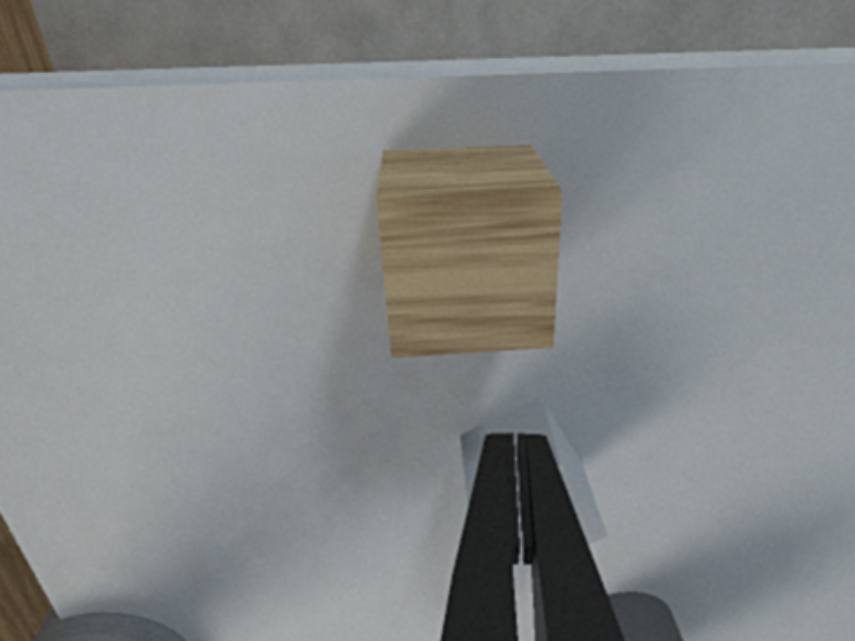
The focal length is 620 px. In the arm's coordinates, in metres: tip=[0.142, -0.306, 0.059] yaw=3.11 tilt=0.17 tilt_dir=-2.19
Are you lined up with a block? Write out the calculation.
Block: at (468, 250)
Going straight down, the gripper lands at: (479, 283)
Gap right in the picture ≈ -0.004 m
Gap up in the picture ≈ 0.012 m
Picture right, in the arm's axes = (cos(yaw), sin(yaw)) = (cos(3.11), sin(3.11)) = (-1.000, 0.032)
Picture up, in the arm's axes = (-sin(yaw), cos(yaw)) = (-0.032, -1.000)
Move = gap right × picture right + gap up × picture up = -0.004 × (-1.000, 0.032) + 0.012 × (-0.032, -1.000) = (0.004, -0.012) m
New position = tip + move = (0.142, -0.306) + (0.004, -0.012) = (0.146, -0.318) m
Distance to move = √(0.004² + (-0.012)²) = 0.013 m
Lined up (within 0.02 m)? 0.013 < 0.02, so yes
